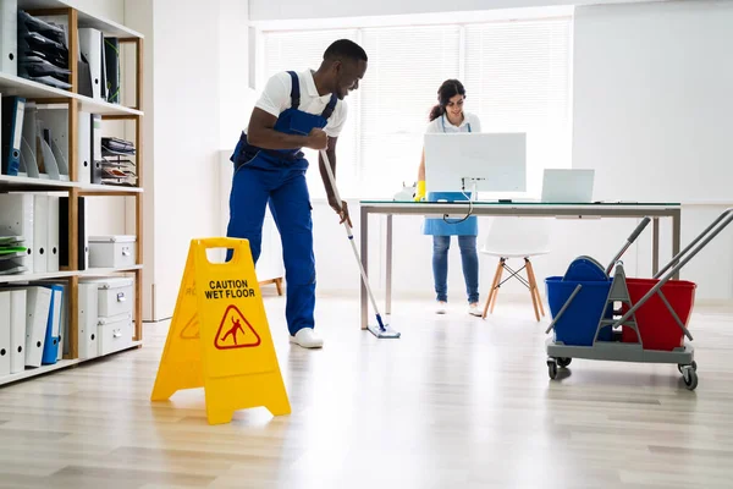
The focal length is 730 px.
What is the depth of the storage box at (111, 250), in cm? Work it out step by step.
Opposite edges: (88, 251), (135, 251)
Actual span ≈ 19.1 cm
Span in pixels = 135 - 88 = 47 px
Distance = focal length × actual span / span in pixels = 730 × 19.1 / 47 = 296.7 cm
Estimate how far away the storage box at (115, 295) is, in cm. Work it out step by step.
Opposite edges: (113, 278), (113, 316)
Actual span ≈ 15.2 cm
Span in pixels = 316 - 278 = 38 px
Distance = focal length × actual span / span in pixels = 730 × 15.2 / 38 = 292.0 cm
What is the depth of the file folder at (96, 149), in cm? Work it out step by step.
Opposite edges: (96, 114), (96, 183)
Actual span ≈ 27.3 cm
Span in pixels = 183 - 114 = 69 px
Distance = focal length × actual span / span in pixels = 730 × 27.3 / 69 = 288.8 cm
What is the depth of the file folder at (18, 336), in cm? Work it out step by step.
Opposite edges: (18, 288), (18, 372)
Actual span ≈ 27.9 cm
Span in pixels = 372 - 288 = 84 px
Distance = focal length × actual span / span in pixels = 730 × 27.9 / 84 = 242.5 cm
